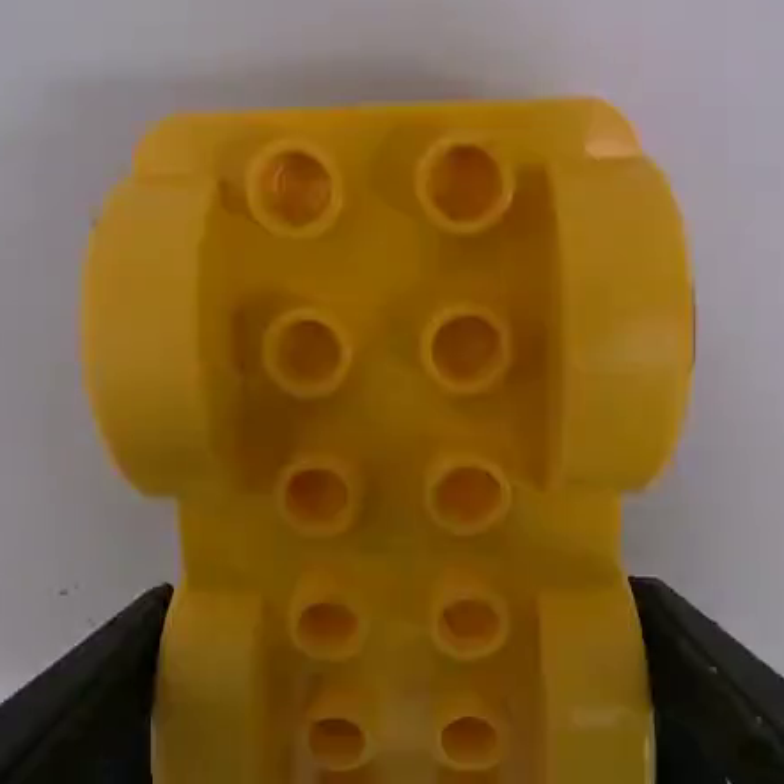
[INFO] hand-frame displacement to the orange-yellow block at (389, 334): Left 0.2 cm, then up 4.5 cm, then back 0.5 cm.
